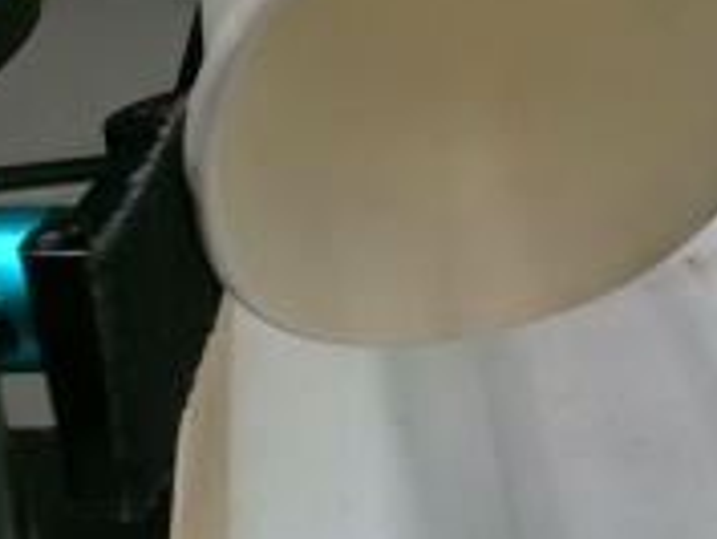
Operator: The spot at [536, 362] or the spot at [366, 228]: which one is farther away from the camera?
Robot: spot at [536, 362]
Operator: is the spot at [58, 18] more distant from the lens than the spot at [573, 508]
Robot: Yes.
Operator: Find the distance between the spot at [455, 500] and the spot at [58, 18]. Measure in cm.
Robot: 210.3
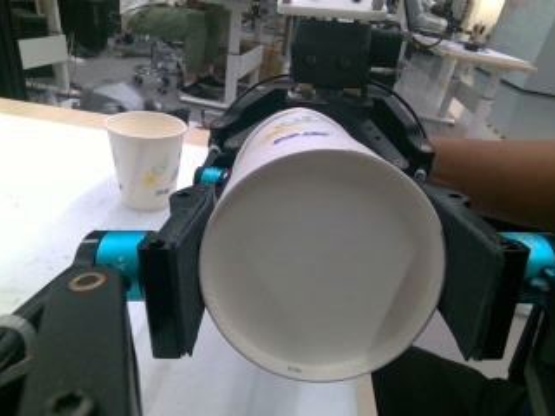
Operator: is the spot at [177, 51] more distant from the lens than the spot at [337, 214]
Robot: Yes.
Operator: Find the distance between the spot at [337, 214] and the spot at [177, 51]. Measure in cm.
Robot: 344.2
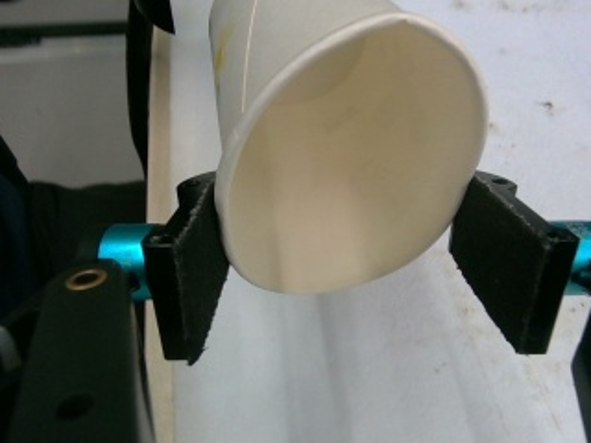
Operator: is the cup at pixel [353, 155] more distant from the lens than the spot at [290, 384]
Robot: No.
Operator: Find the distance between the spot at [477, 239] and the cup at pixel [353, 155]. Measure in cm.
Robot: 4.0
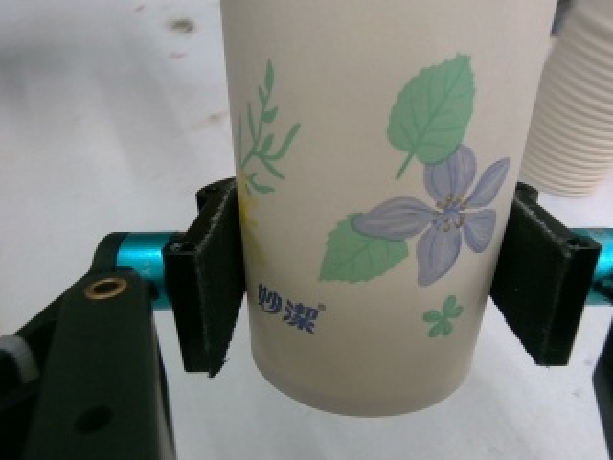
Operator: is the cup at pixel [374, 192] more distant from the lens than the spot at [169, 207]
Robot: No.
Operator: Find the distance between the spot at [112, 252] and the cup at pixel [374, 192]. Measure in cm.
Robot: 5.2
